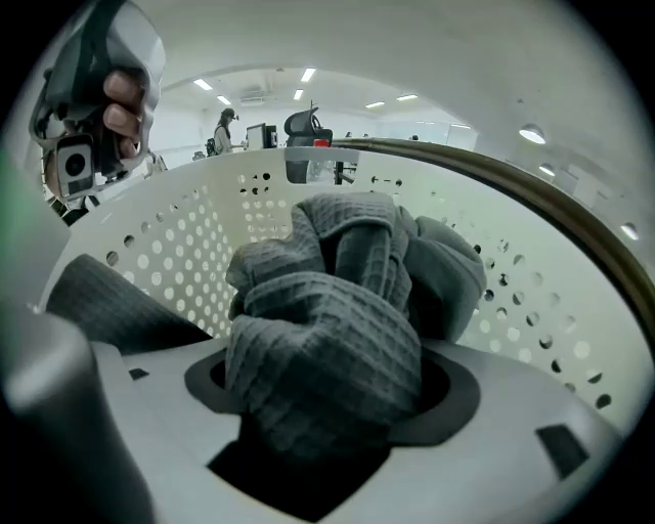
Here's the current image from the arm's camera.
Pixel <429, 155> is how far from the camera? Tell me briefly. The estimated depth of pixel <429, 155> from the camera is 31.6 cm.
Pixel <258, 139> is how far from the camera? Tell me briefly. The estimated depth of pixel <258, 139> from the camera is 143.6 cm.
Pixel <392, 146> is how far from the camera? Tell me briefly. The estimated depth of pixel <392, 146> from the camera is 43.5 cm.
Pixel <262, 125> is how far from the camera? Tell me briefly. The estimated depth of pixel <262, 125> from the camera is 132.2 cm.
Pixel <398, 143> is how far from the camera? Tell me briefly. The estimated depth of pixel <398, 143> from the camera is 40.9 cm.
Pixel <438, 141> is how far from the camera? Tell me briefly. The estimated depth of pixel <438, 141> from the camera is 354.5 cm.
